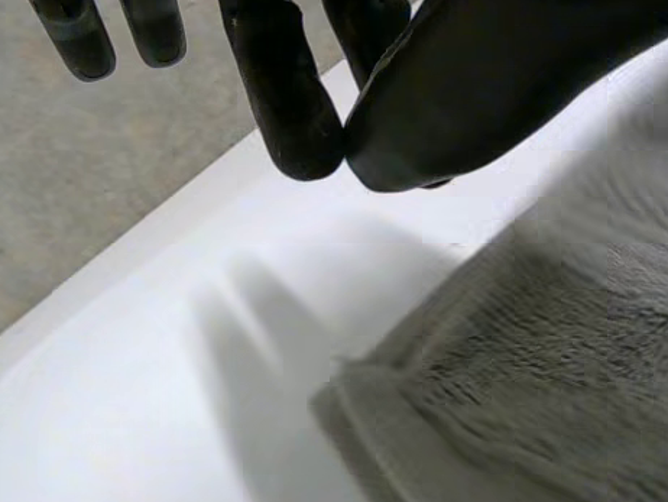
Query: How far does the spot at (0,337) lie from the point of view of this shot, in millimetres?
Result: Approximately 501 mm.
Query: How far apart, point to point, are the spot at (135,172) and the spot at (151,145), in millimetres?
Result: Approximately 29 mm.
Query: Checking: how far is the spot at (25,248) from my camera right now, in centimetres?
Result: Approximately 50.2 cm.
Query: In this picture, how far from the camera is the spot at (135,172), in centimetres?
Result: Approximately 52.0 cm.
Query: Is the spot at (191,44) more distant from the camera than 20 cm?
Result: Yes.
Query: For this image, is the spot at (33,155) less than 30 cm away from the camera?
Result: No.
